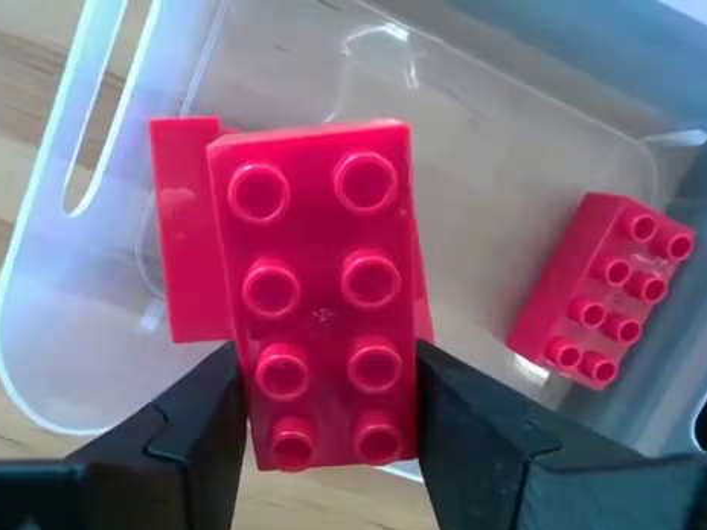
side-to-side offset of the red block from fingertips 0.005 meters to the left
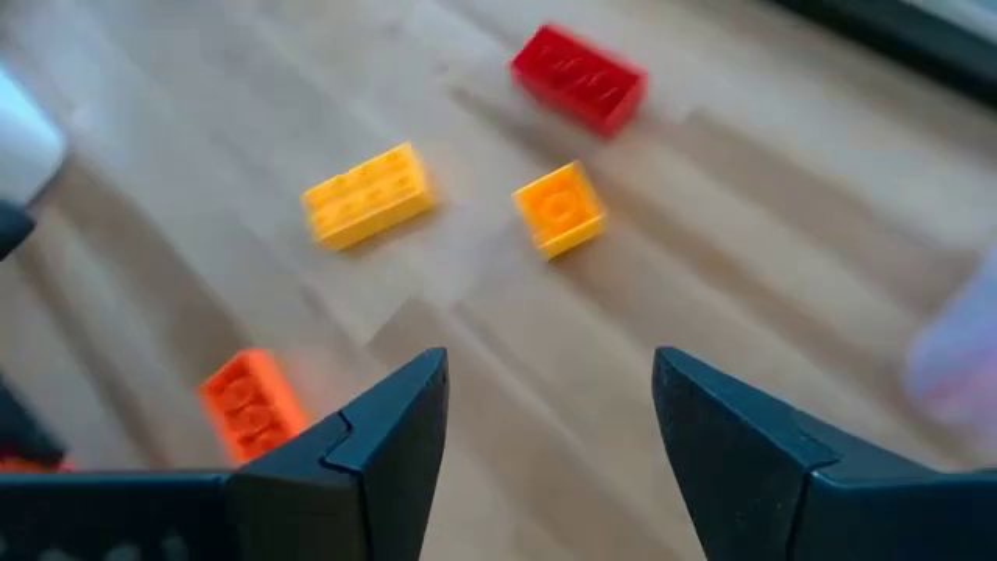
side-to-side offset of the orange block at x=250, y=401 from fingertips 0.138 meters to the left
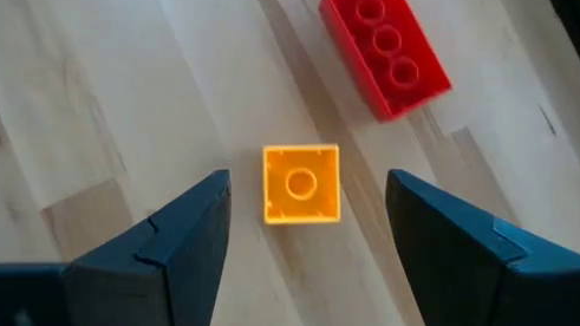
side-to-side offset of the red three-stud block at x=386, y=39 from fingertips 0.038 meters to the right
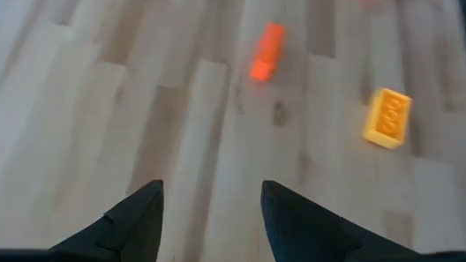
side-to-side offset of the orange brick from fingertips 0.080 meters to the right
